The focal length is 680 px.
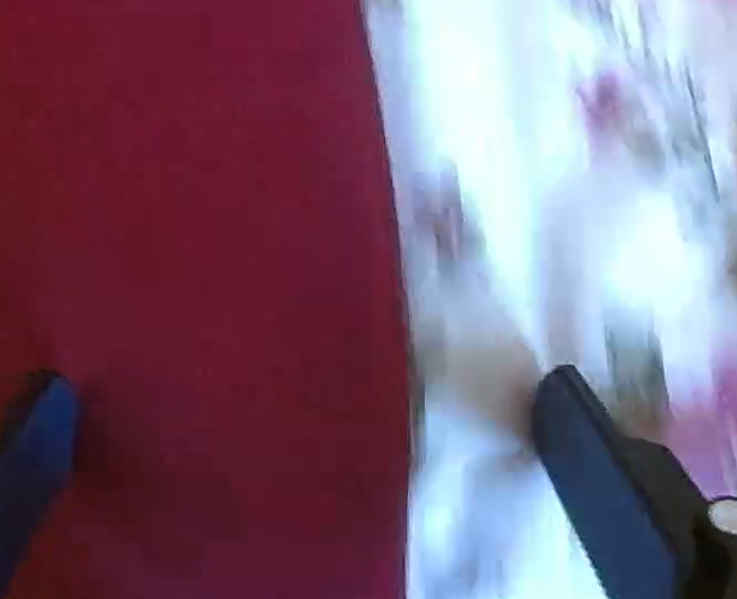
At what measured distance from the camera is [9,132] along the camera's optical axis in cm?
13.9

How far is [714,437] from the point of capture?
10.8 centimetres

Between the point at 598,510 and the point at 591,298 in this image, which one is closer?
the point at 598,510

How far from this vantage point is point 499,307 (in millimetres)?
119

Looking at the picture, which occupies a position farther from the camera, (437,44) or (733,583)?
(437,44)

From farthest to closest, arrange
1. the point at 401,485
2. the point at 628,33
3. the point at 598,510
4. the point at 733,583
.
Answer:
the point at 628,33
the point at 401,485
the point at 598,510
the point at 733,583

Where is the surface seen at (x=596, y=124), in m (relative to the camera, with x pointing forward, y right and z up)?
(0.130, 0.047, 0.034)

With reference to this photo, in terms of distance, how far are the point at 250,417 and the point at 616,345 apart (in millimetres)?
65

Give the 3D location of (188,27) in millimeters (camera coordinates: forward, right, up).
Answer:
(145, -42, 63)

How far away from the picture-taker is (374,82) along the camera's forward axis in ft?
0.447

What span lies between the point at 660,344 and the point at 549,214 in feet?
0.106

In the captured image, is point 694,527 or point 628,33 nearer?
point 694,527

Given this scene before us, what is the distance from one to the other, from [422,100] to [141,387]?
0.079m

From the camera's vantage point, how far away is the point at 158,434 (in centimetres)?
11.6

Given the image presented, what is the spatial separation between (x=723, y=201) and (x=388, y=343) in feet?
0.237

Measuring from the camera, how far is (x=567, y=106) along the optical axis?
13.2cm

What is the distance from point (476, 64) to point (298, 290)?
61mm

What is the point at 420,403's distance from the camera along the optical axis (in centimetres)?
11.5

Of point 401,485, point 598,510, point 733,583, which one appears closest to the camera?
point 733,583

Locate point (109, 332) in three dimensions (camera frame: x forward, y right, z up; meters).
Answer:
(0.122, -0.049, -0.007)

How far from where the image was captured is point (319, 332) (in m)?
0.120

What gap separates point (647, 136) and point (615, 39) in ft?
0.085

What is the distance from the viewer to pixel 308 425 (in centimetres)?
11.5
